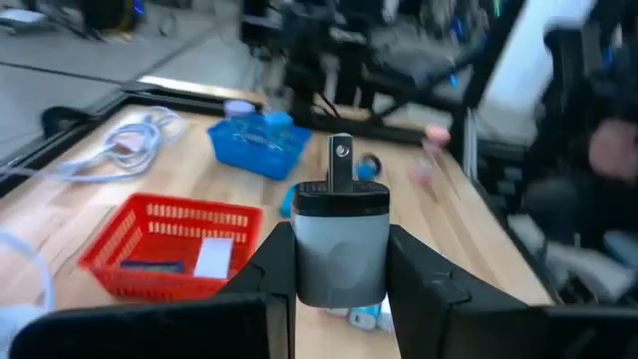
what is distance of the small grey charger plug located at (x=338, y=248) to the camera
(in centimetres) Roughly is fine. 9 centimetres.
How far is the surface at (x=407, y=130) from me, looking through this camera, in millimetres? Roughly 789 millimetres.
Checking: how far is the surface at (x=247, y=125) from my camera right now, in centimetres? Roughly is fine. Estimated at 54 centimetres.
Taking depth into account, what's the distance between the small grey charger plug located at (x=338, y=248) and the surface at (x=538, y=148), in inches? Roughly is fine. It's about 34 inches.
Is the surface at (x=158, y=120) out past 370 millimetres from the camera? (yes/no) yes
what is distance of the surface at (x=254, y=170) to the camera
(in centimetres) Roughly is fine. The camera is 55 centimetres from the surface at (x=254, y=170).
